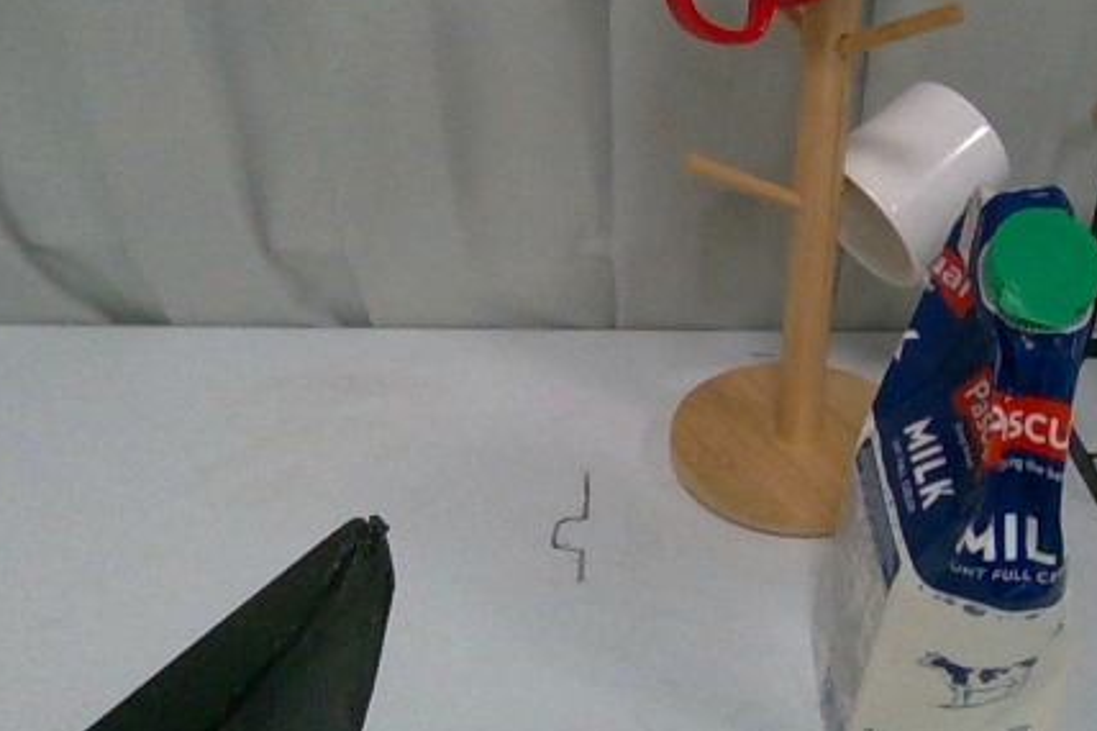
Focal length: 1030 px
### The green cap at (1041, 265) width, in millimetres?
about 31 millimetres

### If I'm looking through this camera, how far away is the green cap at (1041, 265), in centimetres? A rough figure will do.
about 26 centimetres

